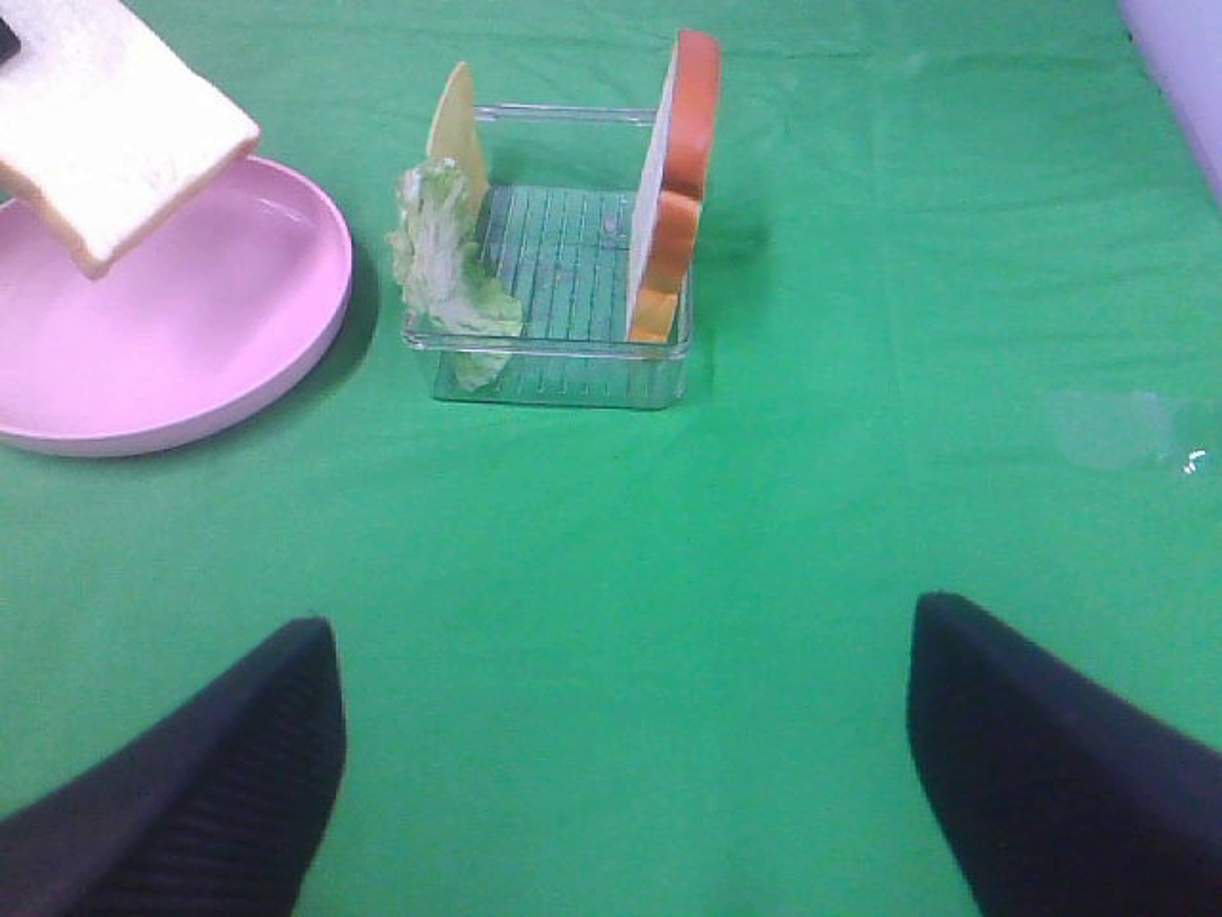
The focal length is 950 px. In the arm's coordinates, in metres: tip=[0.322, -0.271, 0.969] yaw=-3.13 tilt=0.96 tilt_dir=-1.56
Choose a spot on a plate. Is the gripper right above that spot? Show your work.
Plate: pixel (182, 354)
Where the gripper would land: below the picture
Error right in the picture ~ -0.199 m
Error up in the picture ~ 0.252 m
Picture right, in the arm's axes = (cos(yaw), sin(yaw)) = (cos(-3.13), sin(-3.13)) = (-1.000, -0.012)
Picture up, in the arm's axes = (-sin(yaw), cos(yaw)) = (0.012, -1.000)
Move = error right * picture right + error up * picture up = -0.199 * (-1.000, -0.012) + 0.252 * (0.012, -1.000) = (0.202, -0.250) m
Target = tip + move = (0.322, -0.271) + (0.202, -0.250) = (0.524, -0.521) m
Distance to move = sqrt(0.202**2 + (-0.250)**2) = 0.321 m
Lined up (within 0.02 m)? 0.321 >= 0.02, so no
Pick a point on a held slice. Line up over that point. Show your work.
Held slice: pixel (105, 125)
Where the gripper would land: below the picture
Error right in the picture ~ -0.198 m
Error up in the picture ~ 0.281 m
Picture right, in the arm's axes = (cos(yaw), sin(yaw)) = (cos(-3.13), sin(-3.13)) = (-1.000, -0.012)
Picture up, in the arm's axes = (-sin(yaw), cos(yaw)) = (0.012, -1.000)
Move = error right * picture right + error up * picture up = -0.198 * (-1.000, -0.012) + 0.281 * (0.012, -1.000) = (0.201, -0.279) m
Target = tip + move = (0.322, -0.271) + (0.201, -0.279) = (0.523, -0.550) m
Distance to move = sqrt(0.201**2 + (-0.279)**2) = 0.344 m
Lined up before the move (within 0.02 m)? 0.344 >= 0.02, so no
